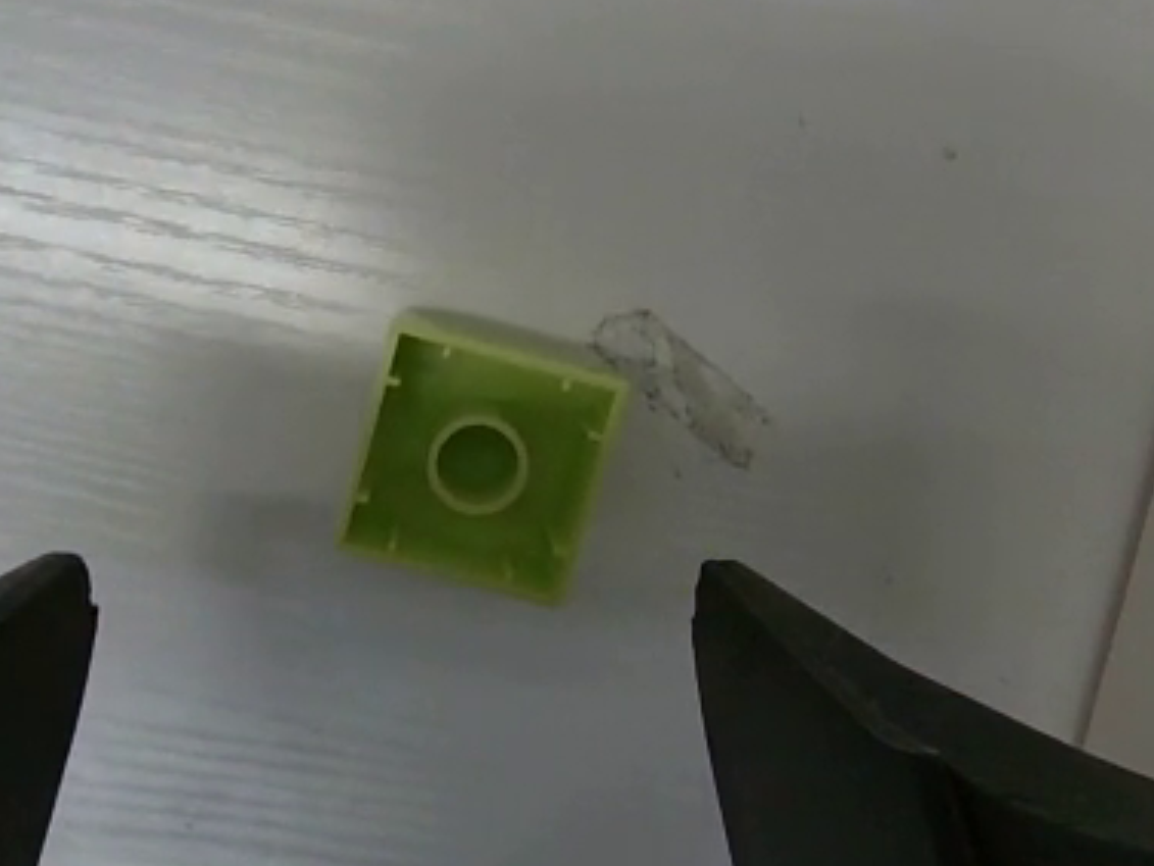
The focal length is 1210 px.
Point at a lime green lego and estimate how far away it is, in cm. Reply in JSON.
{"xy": [500, 417], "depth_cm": 15.8}
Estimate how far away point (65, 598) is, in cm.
14.0
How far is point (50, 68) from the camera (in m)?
0.169
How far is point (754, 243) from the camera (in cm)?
17.1
